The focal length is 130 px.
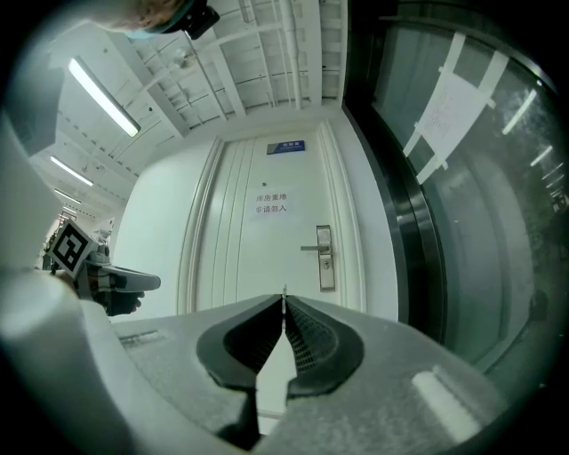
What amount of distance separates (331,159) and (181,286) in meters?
1.24

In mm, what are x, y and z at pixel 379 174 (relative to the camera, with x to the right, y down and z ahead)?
(561, -315, 678)

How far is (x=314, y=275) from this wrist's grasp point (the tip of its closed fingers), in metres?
0.58

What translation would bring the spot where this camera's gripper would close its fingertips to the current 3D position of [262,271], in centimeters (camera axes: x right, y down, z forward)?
(-11.0, 17.9, 57.1)

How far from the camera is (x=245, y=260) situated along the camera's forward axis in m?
0.71

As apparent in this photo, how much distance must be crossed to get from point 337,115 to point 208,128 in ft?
4.66

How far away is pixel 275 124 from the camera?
103.6cm

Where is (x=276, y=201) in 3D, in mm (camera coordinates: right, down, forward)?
(-55, -157, 802)

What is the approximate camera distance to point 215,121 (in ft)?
4.21

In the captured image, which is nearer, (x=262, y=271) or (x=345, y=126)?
(x=262, y=271)

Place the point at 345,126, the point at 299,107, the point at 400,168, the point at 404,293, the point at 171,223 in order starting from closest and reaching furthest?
the point at 404,293, the point at 400,168, the point at 171,223, the point at 345,126, the point at 299,107

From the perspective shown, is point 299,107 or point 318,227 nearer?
point 318,227

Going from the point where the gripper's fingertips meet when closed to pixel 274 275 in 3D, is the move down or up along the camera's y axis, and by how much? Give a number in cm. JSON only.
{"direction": "down", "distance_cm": 19.6}

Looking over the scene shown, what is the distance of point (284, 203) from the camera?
0.79m

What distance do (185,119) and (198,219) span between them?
161.4 cm

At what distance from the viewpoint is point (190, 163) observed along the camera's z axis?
1039 mm

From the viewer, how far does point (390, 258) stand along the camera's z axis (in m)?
0.57

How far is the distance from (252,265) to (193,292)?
1.386 feet

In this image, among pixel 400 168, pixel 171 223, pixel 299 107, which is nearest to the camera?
pixel 400 168

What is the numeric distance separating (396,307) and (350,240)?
0.42m

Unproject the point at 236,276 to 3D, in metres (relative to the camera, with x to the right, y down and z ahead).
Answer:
(-0.269, 0.272, 0.688)

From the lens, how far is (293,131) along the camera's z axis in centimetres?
100.2

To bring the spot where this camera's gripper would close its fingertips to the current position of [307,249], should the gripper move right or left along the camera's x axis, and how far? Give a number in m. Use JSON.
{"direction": "right", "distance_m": 0.114}

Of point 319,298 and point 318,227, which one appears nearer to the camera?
point 319,298

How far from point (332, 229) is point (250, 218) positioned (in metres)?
0.48

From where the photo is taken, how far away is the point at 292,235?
719 millimetres

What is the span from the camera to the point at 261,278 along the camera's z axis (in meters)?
0.67
